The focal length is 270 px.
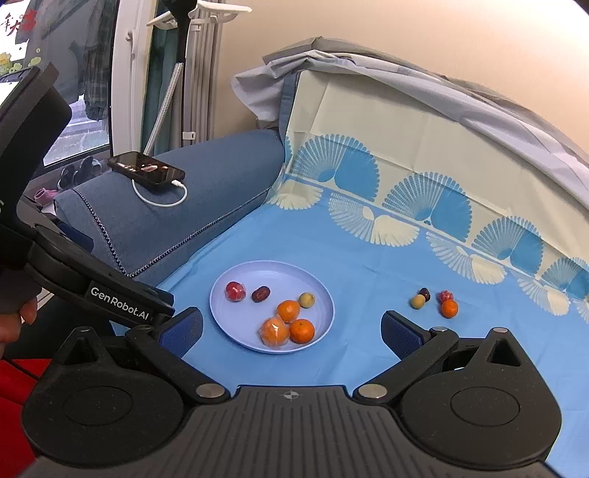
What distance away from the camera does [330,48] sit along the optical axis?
698 millimetres

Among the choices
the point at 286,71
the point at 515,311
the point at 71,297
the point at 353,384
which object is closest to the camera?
the point at 71,297

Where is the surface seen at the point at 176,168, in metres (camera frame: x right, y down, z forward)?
(-0.216, -0.146, 0.463)

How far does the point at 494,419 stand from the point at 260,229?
2.049 feet

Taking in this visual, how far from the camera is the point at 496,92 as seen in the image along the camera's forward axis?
1.958 ft

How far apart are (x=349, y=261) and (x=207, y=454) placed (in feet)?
1.907

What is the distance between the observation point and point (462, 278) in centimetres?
59.4

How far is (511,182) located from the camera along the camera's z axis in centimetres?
60.2

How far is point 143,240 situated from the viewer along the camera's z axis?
392 mm

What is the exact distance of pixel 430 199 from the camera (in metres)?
0.718

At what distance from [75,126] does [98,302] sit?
2661 mm

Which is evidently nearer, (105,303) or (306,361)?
(105,303)

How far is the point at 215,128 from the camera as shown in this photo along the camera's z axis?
3.786 feet

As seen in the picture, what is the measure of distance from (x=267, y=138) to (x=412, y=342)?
79.0 centimetres

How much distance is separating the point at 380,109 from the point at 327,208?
1.094 feet

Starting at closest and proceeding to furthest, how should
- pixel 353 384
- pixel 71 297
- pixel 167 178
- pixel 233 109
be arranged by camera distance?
pixel 71 297, pixel 353 384, pixel 167 178, pixel 233 109

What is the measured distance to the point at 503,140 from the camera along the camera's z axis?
563 mm

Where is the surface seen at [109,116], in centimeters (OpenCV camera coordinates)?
(-80.1, -57.0, 90.3)

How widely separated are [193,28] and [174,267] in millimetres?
786

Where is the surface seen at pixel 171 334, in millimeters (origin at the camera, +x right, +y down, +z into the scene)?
(-48, 35, 98)

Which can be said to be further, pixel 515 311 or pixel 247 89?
pixel 247 89

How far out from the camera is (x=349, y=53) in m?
0.686
